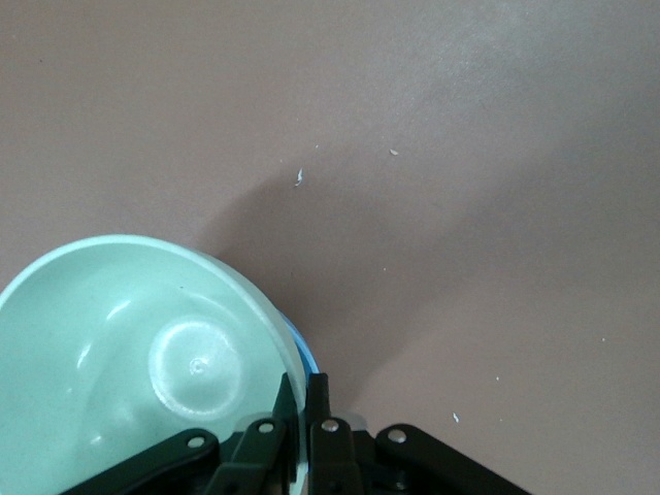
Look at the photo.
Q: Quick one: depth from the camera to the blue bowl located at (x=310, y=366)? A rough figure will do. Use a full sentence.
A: Along the camera's viewing axis, the blue bowl located at (x=310, y=366) is 199 mm out.
